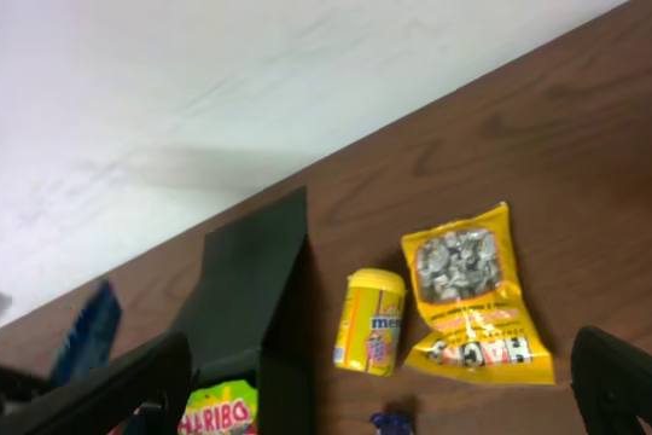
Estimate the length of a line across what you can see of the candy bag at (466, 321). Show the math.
Actual size: about 14.8 cm
Endpoints: (439, 226), (484, 382)
Apparent size = sqrt((484 - 439)^2 + (382 - 226)^2) = 162 px
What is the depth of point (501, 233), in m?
0.358
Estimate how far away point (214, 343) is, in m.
0.416
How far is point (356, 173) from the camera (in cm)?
51.8
